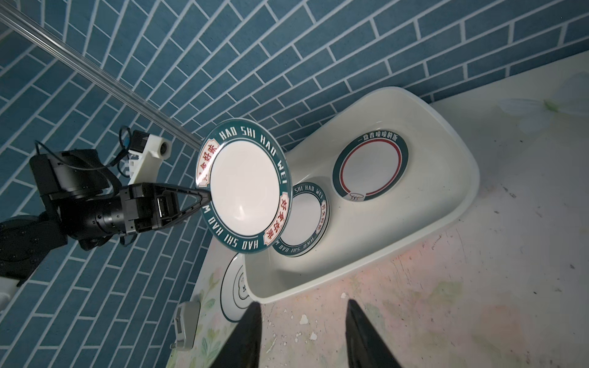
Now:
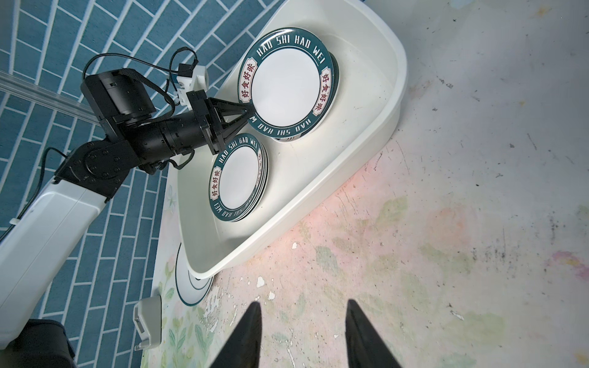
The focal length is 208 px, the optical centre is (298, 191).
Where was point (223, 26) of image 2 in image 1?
[313, 98]
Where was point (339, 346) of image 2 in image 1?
out of view
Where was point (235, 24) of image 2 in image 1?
[323, 98]
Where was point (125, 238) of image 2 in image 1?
[182, 241]
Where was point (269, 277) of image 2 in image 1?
[313, 318]
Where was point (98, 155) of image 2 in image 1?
moved
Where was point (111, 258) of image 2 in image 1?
[168, 257]
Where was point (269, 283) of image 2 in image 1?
[313, 323]
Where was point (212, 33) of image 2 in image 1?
[302, 100]
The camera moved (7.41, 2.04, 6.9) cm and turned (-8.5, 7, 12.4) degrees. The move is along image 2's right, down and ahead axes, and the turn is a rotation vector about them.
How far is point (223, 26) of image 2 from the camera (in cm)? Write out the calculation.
Same point in image 1: (313, 98)
Lens distortion: small, but non-square pixels can throw off triangulation
Depth ≈ 44.2 cm
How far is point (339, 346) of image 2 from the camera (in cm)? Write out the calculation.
Same point in image 1: out of view, so can't triangulate
Depth ≈ 28.2 cm
